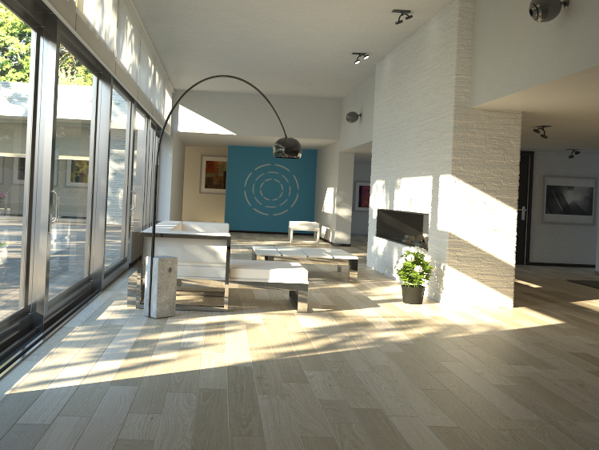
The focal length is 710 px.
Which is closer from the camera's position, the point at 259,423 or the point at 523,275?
the point at 259,423

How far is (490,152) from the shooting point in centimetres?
709

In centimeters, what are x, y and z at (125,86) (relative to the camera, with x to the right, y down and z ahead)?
(-187, -150, 752)

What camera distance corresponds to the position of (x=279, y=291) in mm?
7512

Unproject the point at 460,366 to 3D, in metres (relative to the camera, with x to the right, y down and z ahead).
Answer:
(1.00, 0.88, 4.52)

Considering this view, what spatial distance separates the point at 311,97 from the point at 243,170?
3937 mm

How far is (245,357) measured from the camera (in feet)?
14.5

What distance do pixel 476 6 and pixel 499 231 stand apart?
2.22 meters

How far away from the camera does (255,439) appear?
2.97 meters

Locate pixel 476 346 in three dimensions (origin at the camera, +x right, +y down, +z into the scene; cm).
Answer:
(126, 86, 517)

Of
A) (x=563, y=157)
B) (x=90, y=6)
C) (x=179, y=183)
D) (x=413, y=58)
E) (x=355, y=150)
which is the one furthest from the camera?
(x=179, y=183)

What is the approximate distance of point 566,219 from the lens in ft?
40.9

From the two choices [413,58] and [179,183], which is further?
[179,183]

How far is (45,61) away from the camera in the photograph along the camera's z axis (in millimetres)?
4820

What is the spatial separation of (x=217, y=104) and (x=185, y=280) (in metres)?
8.86

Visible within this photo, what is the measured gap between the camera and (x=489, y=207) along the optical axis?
23.3 ft

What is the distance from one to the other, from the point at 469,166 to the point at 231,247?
21.8 feet

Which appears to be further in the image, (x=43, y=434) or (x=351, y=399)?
(x=351, y=399)

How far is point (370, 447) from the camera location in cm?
297

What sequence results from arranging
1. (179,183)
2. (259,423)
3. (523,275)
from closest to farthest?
(259,423) → (523,275) → (179,183)

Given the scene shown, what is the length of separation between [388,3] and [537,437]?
5.23m

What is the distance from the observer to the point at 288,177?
711 inches

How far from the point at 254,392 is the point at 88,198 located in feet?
11.6
